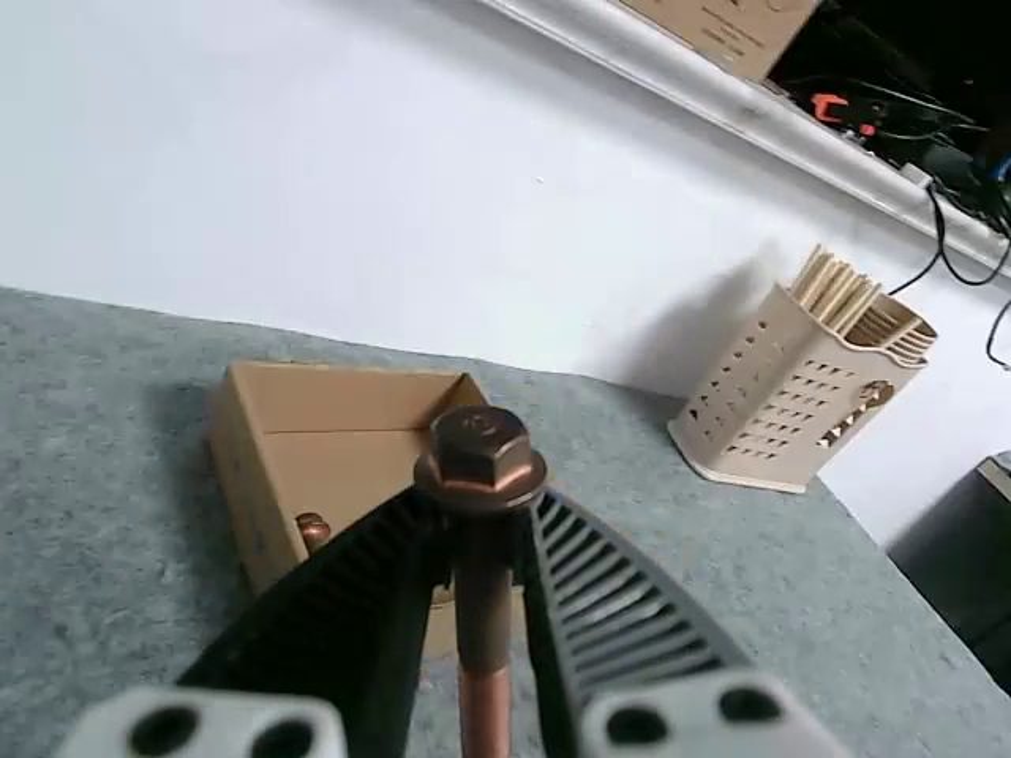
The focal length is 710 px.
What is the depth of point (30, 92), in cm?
34.0
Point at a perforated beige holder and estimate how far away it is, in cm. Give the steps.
Location: (798, 395)
Edges: (703, 474), (883, 292)
Apparent size = sqrt((883 - 703)**2 + (474 - 292)**2) = 256 px
Real size ~ 20.6 cm
Depth = focal length * real size / apparent size = 710 * 20.6 / 256 = 57.1 cm
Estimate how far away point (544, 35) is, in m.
0.390
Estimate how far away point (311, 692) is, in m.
0.083
